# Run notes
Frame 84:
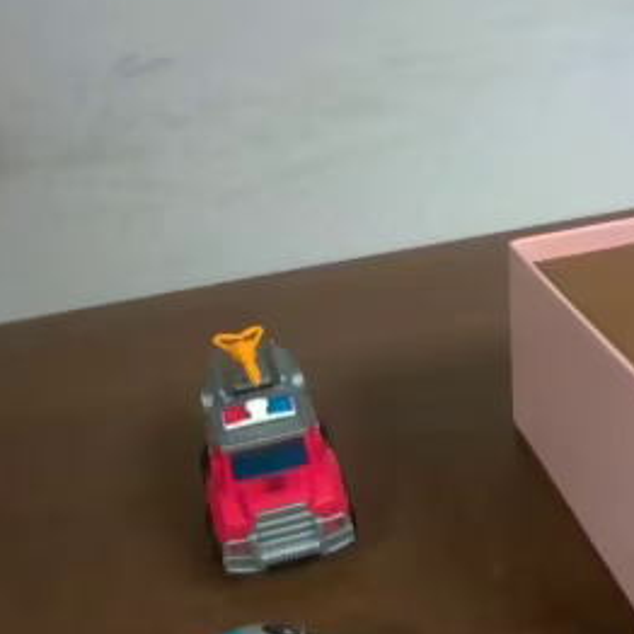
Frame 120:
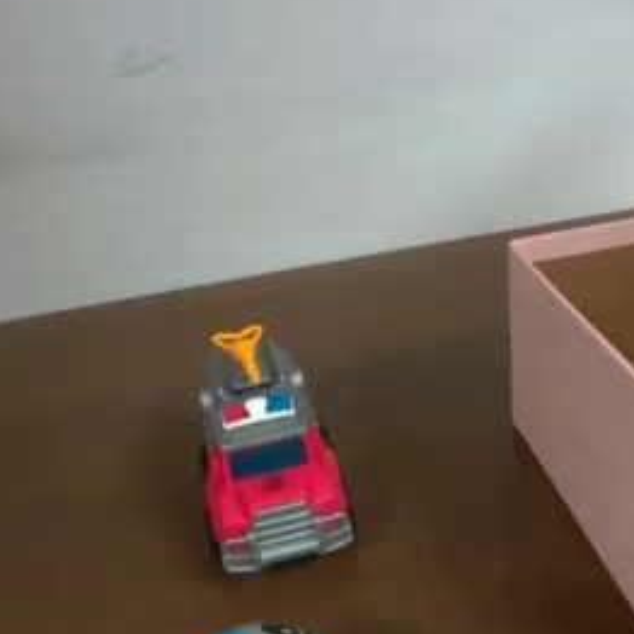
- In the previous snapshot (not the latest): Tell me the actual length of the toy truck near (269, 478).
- 109 mm.
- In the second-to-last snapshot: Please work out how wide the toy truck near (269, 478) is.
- 52 mm.
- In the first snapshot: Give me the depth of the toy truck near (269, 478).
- 336 mm.
